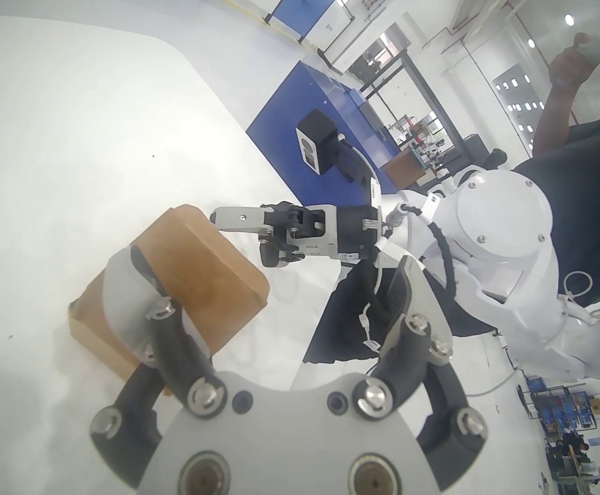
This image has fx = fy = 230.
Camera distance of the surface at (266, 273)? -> 13.3 inches from the camera.
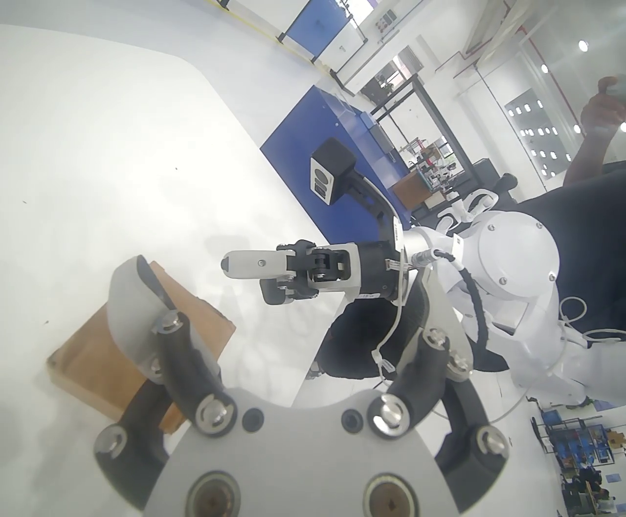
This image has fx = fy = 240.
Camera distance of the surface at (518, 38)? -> 176.8 inches from the camera.
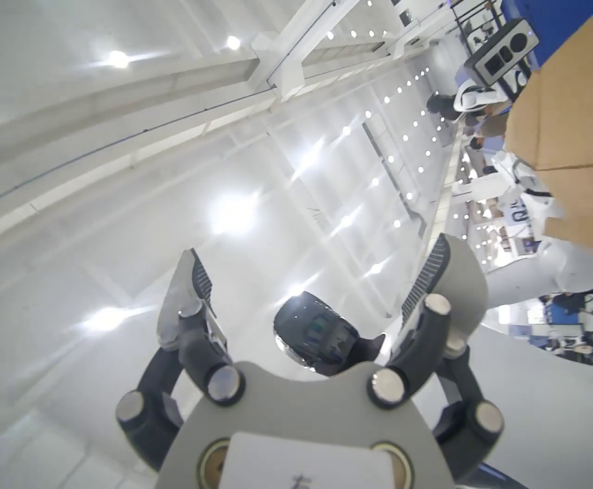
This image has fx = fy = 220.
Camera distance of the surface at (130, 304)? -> 126.8 inches from the camera.
